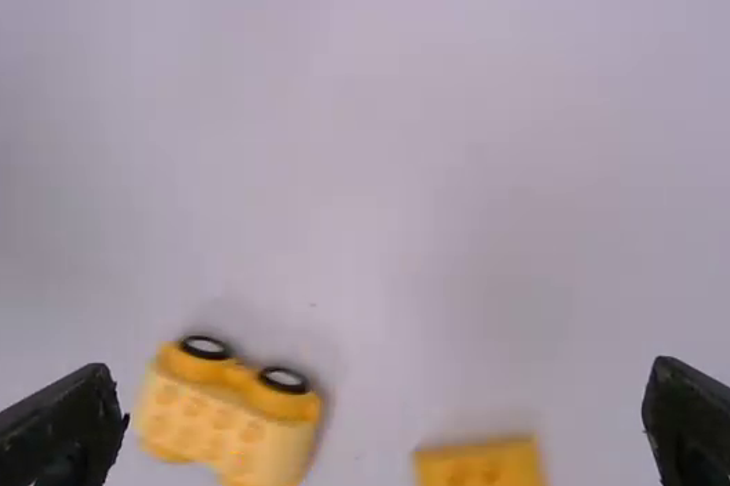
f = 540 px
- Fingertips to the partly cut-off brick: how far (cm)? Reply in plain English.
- roughly 19.2 centimetres
